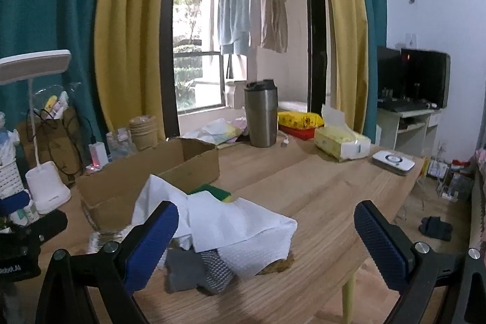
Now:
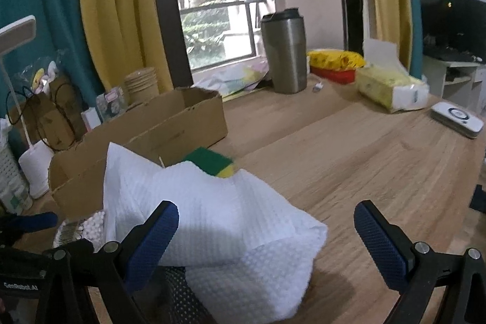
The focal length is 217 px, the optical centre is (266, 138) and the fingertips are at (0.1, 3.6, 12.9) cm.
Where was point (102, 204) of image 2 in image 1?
[131, 220]
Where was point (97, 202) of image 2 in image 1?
[128, 217]
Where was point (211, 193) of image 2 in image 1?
[226, 209]
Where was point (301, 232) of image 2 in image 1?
[283, 224]
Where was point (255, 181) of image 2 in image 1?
[251, 203]
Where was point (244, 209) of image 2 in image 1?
[247, 216]
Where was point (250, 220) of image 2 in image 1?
[252, 221]
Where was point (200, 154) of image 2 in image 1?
[207, 187]
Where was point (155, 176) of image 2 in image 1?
[188, 199]
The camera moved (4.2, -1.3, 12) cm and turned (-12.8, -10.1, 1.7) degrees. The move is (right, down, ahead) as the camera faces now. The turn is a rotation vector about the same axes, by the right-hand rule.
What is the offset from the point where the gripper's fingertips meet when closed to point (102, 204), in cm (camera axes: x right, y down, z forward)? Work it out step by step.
In image 1: (131, 220)
Lens distortion: too large to triangulate
Estimated depth ~ 18.9 cm
Right of the camera ~ -19.0 cm
Down from the camera ~ 7.7 cm
From the fingertips = (right, down, depth) - fingertips = (-19.0, 7.7, 18.9) - (0.1, 3.6, 12.9) = (-19.1, 4.1, 6.0) cm
Is that point where the fingertips would close? no
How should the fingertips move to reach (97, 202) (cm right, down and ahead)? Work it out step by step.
In image 1: (128, 217)
Lens distortion: too large to triangulate
Estimated depth ~ 18.4 cm
Right of the camera ~ -19.3 cm
Down from the camera ~ 7.3 cm
From the fingertips = (right, down, depth) - fingertips = (-19.3, 7.3, 18.4) - (0.1, 3.6, 12.9) = (-19.4, 3.7, 5.5) cm
Is that point where the fingertips would close? no
